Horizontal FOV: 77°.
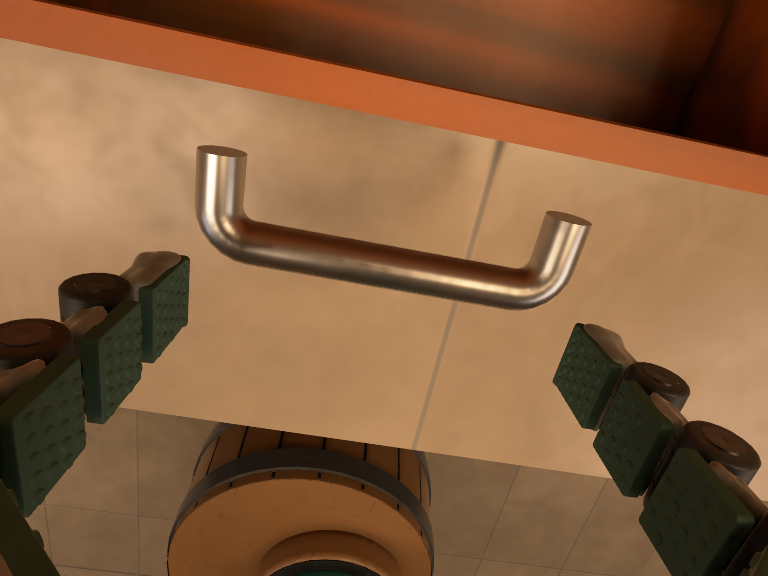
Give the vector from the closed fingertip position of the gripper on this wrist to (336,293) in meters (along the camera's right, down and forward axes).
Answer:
(-0.030, -0.007, 0.160)

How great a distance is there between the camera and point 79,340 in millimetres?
98

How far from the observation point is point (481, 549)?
171.8cm

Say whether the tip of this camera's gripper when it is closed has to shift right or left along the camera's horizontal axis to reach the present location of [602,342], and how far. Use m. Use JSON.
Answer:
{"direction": "right", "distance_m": 0.063}

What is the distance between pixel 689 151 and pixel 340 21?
162 millimetres

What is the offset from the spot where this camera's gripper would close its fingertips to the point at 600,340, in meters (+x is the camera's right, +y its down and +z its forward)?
(0.063, 0.005, -0.010)

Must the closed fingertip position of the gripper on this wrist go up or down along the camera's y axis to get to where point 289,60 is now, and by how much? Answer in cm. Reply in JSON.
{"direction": "up", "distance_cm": 5.7}

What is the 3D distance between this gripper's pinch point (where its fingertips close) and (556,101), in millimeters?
150

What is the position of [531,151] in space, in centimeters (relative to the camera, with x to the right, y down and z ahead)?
(8.3, -7.7, 27.5)

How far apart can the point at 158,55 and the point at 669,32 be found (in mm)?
220

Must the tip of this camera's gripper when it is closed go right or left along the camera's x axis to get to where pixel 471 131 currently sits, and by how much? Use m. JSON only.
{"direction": "right", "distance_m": 0.020}

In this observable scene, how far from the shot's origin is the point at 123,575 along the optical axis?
1753 mm

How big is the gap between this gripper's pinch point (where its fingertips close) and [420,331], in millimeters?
175

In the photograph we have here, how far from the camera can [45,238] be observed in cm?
29.3

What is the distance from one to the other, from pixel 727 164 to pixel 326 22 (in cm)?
17.1

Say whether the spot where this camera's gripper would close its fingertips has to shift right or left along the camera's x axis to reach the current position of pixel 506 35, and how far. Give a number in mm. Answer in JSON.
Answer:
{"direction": "right", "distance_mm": 55}

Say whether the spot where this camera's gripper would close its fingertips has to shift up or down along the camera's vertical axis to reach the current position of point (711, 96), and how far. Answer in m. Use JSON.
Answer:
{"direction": "up", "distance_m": 0.095}

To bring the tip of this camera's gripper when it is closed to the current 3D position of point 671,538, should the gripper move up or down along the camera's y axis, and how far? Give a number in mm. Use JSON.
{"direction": "down", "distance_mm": 41}

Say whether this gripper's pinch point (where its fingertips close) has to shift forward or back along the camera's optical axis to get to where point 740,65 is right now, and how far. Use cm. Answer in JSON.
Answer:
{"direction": "forward", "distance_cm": 5.1}

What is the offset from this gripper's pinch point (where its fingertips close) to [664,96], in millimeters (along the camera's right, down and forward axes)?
(132, -100, 79)
